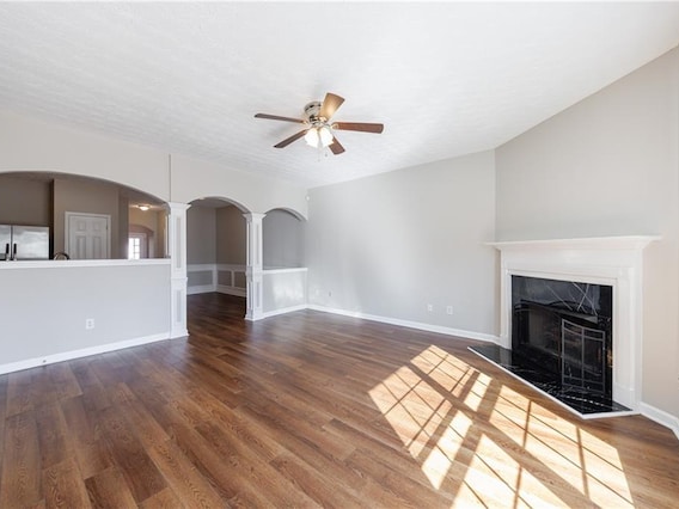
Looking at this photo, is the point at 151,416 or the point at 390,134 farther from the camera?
the point at 390,134

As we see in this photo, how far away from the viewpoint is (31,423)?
2.12m

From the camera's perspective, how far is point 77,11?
167 centimetres

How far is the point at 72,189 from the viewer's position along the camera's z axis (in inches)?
212

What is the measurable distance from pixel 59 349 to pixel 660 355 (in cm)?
593

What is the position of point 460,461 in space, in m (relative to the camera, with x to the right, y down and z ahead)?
(0.77, 1.32, 1.82)

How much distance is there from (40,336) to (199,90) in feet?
10.8

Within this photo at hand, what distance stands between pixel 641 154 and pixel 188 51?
12.1ft

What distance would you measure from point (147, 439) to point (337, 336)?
2.76m

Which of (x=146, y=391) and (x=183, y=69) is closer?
(x=183, y=69)

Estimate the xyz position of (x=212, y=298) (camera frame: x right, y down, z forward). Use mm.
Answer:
(-3541, 1201, 7776)

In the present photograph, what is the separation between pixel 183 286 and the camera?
4293mm

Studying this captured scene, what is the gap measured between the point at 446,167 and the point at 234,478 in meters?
4.51

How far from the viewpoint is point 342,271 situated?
5843 mm

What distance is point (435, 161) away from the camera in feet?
15.0

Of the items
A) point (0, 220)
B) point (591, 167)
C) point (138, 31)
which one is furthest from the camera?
point (0, 220)

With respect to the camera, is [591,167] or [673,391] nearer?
[673,391]

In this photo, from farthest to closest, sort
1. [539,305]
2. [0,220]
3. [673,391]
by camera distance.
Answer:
[0,220] → [539,305] → [673,391]

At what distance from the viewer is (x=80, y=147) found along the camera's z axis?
10.9 feet

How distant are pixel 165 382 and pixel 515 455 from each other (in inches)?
120

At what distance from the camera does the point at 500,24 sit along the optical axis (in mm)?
1850

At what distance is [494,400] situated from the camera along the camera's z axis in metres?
2.56

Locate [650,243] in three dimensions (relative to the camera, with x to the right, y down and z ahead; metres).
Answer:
(2.50, -0.09, 2.35)
